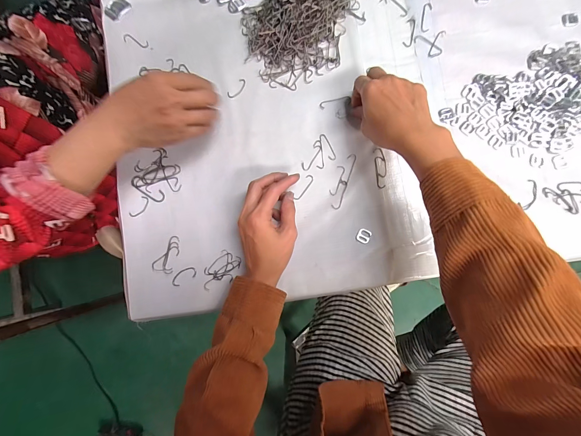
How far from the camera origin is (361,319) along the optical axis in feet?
1.488

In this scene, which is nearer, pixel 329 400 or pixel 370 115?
pixel 370 115

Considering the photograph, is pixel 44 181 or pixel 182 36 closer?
pixel 44 181

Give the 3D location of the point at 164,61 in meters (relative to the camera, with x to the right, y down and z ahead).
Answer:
(-0.187, -0.232, 0.396)

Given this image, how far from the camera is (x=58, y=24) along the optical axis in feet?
1.746

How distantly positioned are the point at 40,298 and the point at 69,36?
49.30 inches

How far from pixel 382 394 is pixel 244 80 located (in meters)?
0.505

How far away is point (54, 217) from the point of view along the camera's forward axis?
27.3cm

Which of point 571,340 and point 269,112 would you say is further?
point 269,112

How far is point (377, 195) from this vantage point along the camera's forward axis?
14.16 inches

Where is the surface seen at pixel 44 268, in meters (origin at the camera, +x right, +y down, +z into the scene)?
(-1.109, 0.226, 1.202)

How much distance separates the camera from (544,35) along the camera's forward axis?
369mm

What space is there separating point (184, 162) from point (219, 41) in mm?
188

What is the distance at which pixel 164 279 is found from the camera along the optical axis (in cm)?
36.5

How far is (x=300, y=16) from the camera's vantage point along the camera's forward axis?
37.0 centimetres

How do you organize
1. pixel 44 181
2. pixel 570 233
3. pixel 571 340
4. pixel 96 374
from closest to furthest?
pixel 571 340 → pixel 44 181 → pixel 570 233 → pixel 96 374

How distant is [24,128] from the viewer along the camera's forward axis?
381mm

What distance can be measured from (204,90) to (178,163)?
0.388ft

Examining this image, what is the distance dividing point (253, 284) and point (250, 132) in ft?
0.690

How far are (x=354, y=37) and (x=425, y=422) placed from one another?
1.770 ft

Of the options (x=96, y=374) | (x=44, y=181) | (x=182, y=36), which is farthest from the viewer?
(x=96, y=374)

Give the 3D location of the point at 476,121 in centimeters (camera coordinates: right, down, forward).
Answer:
(25.4, -13.1, 36.3)

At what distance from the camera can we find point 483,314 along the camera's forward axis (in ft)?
0.719
